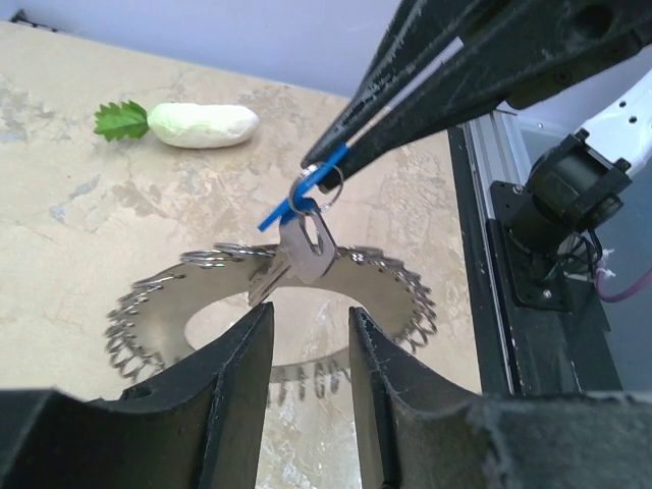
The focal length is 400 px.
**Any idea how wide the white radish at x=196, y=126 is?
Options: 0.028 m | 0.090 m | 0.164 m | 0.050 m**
0.050 m

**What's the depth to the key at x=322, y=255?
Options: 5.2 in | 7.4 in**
5.2 in

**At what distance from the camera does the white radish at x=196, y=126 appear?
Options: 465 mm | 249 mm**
465 mm

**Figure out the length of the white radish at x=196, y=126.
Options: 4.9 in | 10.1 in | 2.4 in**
4.9 in

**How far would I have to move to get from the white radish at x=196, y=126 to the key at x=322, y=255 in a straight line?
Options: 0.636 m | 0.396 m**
0.396 m

